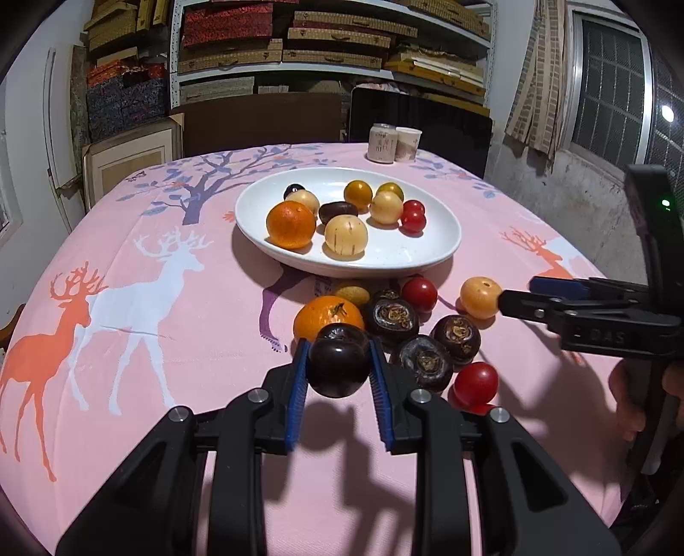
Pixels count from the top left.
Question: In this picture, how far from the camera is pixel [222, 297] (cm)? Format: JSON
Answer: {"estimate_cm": 20.9}

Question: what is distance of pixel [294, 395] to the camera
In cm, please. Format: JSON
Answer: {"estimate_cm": 7.8}

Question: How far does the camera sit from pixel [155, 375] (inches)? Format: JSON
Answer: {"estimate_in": 5.6}

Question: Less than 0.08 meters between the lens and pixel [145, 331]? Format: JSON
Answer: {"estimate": false}

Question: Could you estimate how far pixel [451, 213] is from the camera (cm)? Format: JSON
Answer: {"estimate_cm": 29.6}

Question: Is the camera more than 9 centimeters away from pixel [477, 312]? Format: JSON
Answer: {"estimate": true}

